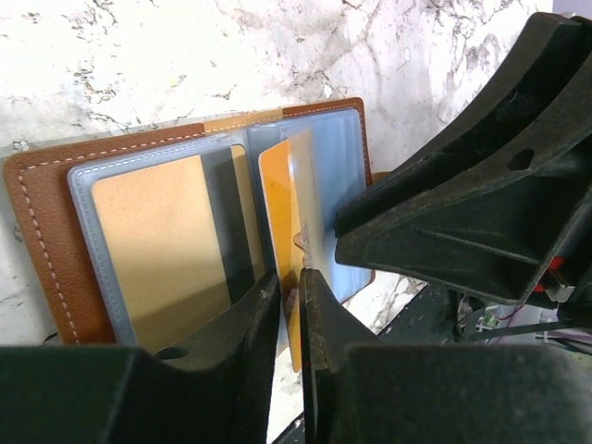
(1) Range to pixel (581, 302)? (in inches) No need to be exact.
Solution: 12 inches.
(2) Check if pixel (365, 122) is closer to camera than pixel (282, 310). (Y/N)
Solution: N
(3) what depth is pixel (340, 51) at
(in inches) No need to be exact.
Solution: Estimated at 8 inches.
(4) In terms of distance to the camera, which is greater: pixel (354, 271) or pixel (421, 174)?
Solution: Pixel (354, 271) is more distant.
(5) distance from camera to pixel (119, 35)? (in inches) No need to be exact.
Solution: Its depth is about 5 inches.
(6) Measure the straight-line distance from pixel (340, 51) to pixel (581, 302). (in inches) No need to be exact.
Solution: Estimated: 11 inches.
